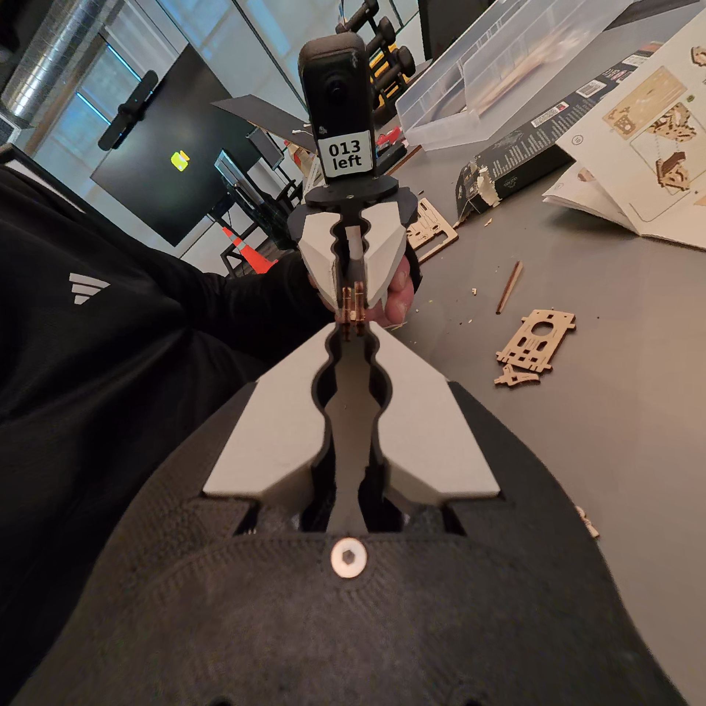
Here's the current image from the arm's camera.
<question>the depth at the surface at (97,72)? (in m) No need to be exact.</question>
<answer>3.31 metres</answer>
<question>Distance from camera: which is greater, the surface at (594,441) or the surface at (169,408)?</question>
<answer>the surface at (169,408)</answer>
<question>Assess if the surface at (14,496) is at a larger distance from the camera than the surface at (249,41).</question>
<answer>no</answer>
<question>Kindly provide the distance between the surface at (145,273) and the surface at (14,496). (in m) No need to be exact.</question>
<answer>0.22 metres</answer>
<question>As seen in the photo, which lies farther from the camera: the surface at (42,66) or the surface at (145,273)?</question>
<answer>the surface at (42,66)</answer>
